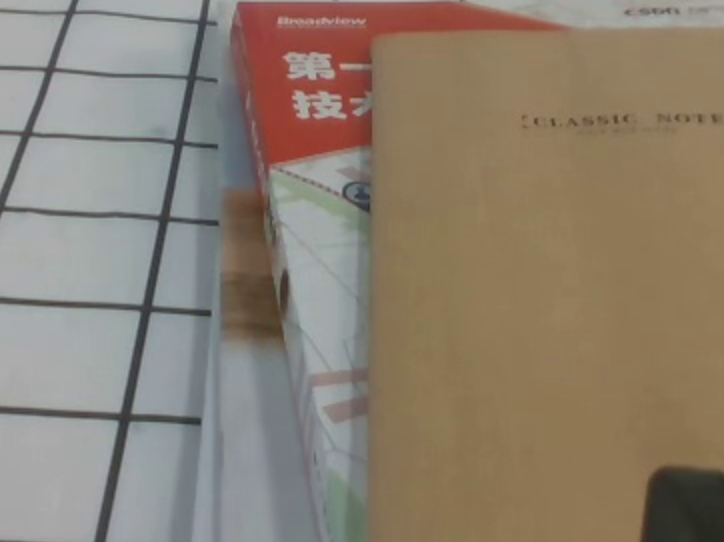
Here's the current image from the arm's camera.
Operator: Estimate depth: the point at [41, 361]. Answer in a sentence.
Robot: Its depth is about 11.9 inches.
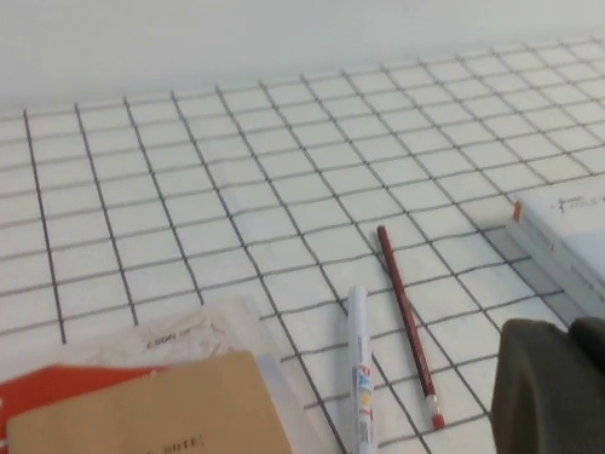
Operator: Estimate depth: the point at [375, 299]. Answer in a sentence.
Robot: Its depth is about 21.1 inches.
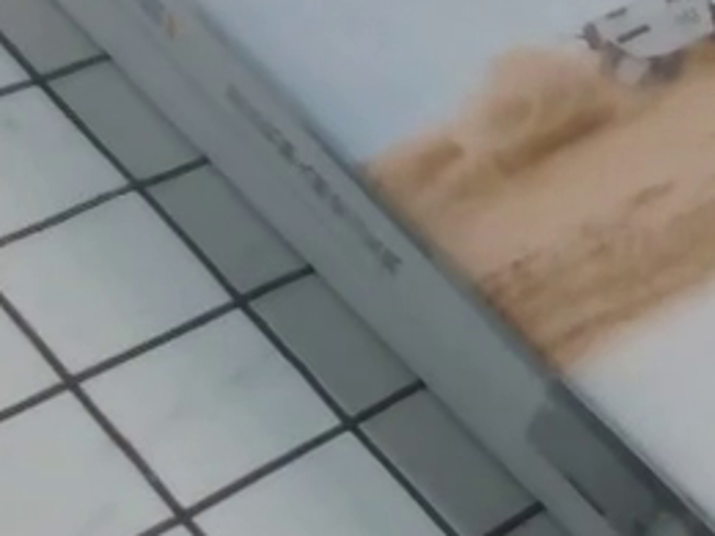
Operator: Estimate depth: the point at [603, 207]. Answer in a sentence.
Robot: Its depth is about 15.0 inches.
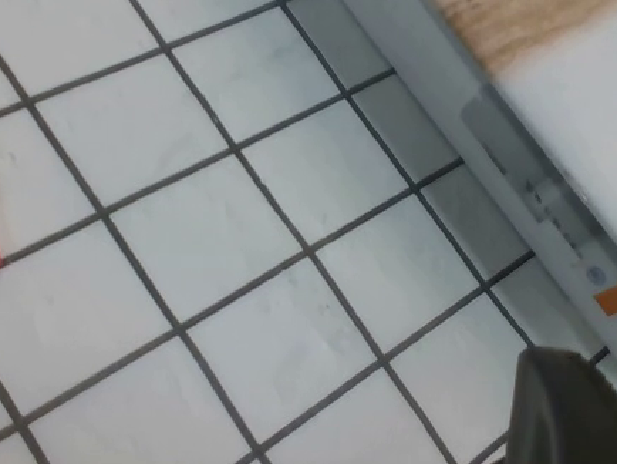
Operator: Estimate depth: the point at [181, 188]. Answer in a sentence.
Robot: Its depth is about 9.9 inches.
